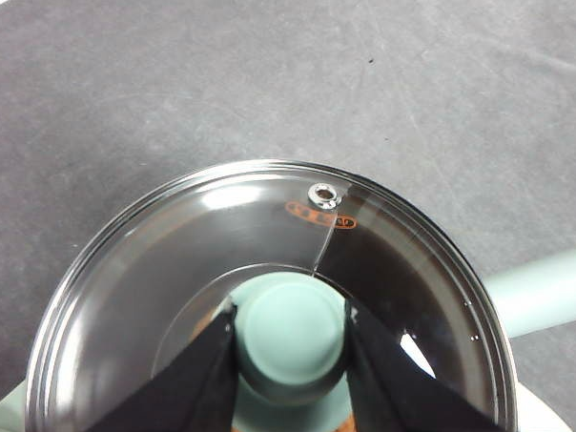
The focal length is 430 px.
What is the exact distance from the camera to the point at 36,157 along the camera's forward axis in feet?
1.072

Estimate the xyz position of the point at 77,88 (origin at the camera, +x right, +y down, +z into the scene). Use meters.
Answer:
(-0.172, -0.105, 0.357)

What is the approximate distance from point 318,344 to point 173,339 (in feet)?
0.257

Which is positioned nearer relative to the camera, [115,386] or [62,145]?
[115,386]

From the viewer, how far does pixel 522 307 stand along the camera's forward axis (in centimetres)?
19.1

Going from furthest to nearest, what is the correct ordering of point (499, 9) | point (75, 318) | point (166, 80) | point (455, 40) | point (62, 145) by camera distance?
point (499, 9)
point (455, 40)
point (166, 80)
point (62, 145)
point (75, 318)

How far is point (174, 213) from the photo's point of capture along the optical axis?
0.537ft

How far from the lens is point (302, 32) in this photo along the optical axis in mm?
408

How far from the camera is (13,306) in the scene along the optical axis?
11.07 inches

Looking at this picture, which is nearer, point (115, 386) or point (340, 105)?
point (115, 386)

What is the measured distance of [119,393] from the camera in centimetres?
14.9

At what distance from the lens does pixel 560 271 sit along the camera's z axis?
19.9 cm

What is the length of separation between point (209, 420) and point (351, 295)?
0.091 meters

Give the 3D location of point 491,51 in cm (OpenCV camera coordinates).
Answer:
(19.9, -16.0, 42.2)

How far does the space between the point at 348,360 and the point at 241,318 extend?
29mm

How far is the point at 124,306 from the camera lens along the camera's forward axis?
0.154 meters

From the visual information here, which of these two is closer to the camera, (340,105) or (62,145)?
(62,145)

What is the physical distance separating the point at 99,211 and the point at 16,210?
2.21 inches

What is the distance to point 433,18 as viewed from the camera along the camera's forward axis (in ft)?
1.426

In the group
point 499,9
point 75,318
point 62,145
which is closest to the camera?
point 75,318

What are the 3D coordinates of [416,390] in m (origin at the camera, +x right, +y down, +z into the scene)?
(0.023, 0.031, 0.077)

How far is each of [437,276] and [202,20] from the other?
13.53 inches

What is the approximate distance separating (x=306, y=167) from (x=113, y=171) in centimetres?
20.7
